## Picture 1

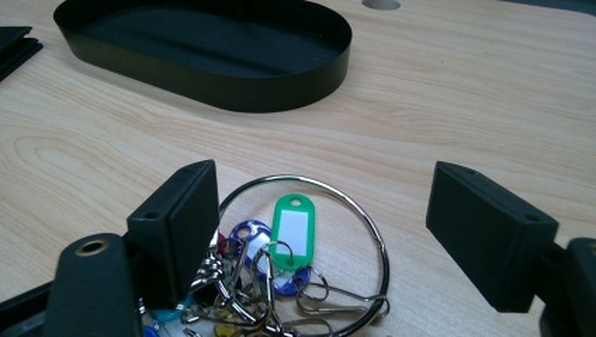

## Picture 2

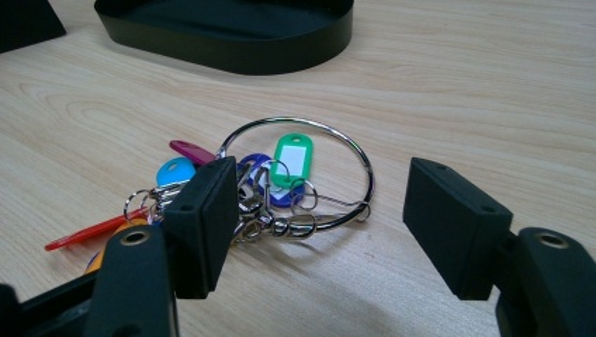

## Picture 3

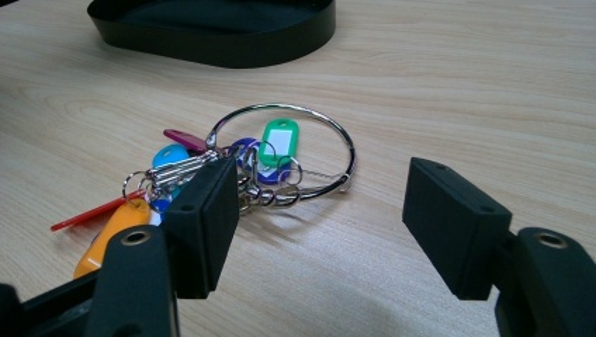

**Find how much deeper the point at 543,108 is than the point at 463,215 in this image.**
about 4.8 inches

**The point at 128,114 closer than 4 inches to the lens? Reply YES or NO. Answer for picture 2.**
NO

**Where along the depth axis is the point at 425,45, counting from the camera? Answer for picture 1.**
about 12.3 inches

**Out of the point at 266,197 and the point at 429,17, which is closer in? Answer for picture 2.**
the point at 266,197

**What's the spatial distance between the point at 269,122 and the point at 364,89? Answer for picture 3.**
about 3.1 inches

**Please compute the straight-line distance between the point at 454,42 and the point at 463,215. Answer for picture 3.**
about 9.7 inches

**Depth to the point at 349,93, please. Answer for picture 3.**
about 8.9 inches

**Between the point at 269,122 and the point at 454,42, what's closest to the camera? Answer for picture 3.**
the point at 269,122

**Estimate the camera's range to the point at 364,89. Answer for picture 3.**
about 9.0 inches

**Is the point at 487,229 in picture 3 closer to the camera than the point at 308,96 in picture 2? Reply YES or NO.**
YES

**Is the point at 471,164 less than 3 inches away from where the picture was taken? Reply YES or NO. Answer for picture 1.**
NO

